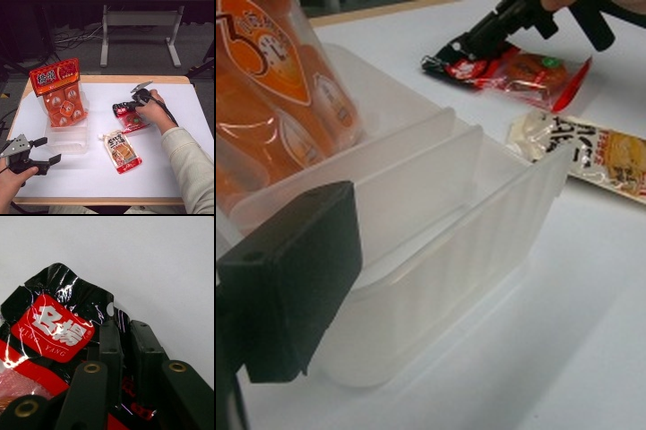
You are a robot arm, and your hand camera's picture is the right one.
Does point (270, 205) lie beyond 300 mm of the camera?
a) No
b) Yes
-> a) No
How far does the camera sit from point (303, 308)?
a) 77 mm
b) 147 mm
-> a) 77 mm
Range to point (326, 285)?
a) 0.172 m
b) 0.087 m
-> b) 0.087 m
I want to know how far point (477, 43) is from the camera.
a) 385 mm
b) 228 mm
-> a) 385 mm
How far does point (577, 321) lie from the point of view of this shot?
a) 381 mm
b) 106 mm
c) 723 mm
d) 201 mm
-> d) 201 mm
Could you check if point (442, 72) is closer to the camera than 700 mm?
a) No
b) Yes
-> b) Yes
